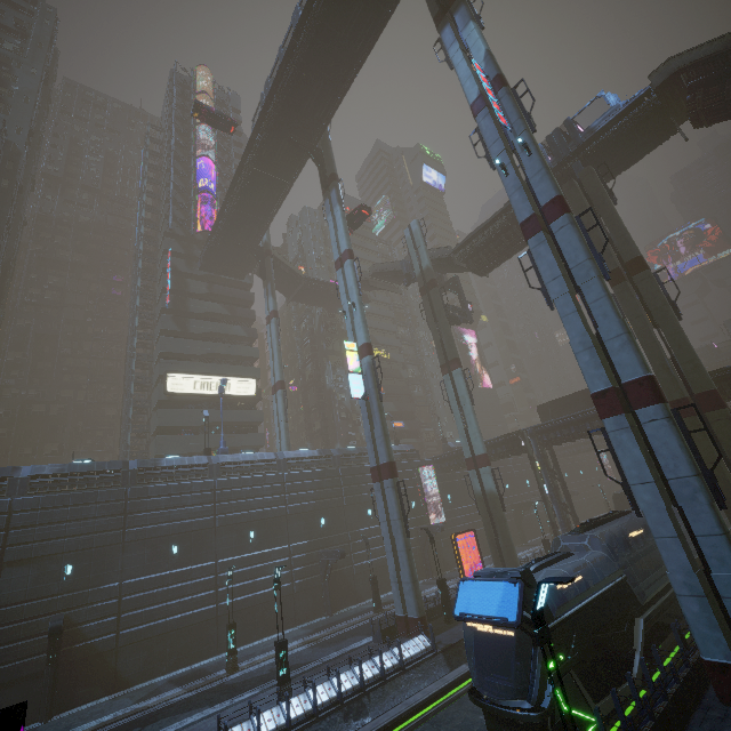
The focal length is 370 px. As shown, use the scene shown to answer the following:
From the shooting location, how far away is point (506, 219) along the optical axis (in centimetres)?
3319

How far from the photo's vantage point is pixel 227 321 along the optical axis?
2003 inches

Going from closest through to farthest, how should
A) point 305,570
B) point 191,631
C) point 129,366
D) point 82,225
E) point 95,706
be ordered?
point 95,706 < point 191,631 < point 305,570 < point 129,366 < point 82,225

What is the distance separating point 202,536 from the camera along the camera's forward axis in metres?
27.9

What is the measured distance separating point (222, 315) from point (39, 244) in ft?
143

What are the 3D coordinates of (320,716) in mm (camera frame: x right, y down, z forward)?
(-1850, 14399, 14984)

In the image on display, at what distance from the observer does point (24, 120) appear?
46.9 m

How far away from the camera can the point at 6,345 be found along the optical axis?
58.9 m

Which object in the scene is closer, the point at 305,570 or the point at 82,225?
the point at 305,570

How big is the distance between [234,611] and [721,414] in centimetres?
3344

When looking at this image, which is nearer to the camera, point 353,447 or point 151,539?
point 151,539

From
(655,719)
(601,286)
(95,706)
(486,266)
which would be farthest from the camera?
(486,266)

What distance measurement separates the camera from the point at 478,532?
4456 centimetres

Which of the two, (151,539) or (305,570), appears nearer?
(151,539)

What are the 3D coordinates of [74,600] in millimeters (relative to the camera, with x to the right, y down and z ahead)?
(-17857, 14419, 22453)

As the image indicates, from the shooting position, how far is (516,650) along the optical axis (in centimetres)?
1173

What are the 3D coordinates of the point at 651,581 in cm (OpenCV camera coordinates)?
(1270, 960, 1622)

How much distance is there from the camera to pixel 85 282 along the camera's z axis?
66750mm

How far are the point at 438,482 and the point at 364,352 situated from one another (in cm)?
2417

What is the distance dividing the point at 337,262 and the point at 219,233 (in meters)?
20.6

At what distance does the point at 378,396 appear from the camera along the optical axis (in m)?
26.5

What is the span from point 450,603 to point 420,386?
46.7 metres

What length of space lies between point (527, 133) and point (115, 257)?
78.7 metres
